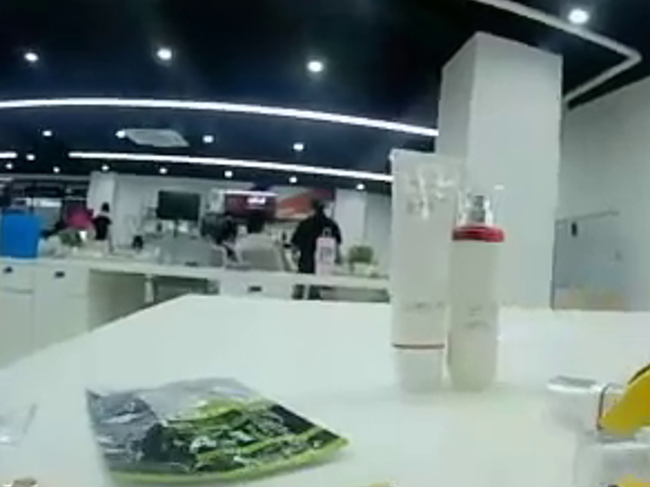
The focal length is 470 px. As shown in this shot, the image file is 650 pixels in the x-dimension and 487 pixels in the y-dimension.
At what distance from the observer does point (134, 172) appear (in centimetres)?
577.0

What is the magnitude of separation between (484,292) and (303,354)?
0.196 meters

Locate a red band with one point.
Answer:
[477,234]

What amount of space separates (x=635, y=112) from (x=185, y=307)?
3533 millimetres

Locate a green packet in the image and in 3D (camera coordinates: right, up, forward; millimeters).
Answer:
(208,425), at (-68, -92, 234)

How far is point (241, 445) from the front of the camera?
0.690 ft

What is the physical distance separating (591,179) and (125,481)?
393.9cm

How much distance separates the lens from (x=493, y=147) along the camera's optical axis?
2732 millimetres

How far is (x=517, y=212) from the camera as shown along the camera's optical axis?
268.0 cm

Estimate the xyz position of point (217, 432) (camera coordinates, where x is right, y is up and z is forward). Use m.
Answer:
(-0.062, -0.093, 0.227)

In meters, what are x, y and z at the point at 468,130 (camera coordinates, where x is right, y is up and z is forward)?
(0.857, 0.711, 2.758)

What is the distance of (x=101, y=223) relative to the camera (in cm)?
489.3

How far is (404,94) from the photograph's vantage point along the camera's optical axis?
424.5 cm

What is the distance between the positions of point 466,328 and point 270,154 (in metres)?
5.354

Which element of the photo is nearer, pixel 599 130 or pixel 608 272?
pixel 608 272

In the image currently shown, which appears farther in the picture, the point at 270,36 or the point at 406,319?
the point at 270,36

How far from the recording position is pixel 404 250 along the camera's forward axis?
1.181ft

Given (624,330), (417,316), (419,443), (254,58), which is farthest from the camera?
(254,58)

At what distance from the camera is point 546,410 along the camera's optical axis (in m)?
0.280

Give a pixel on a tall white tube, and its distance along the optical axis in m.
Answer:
(421, 265), 0.358 m
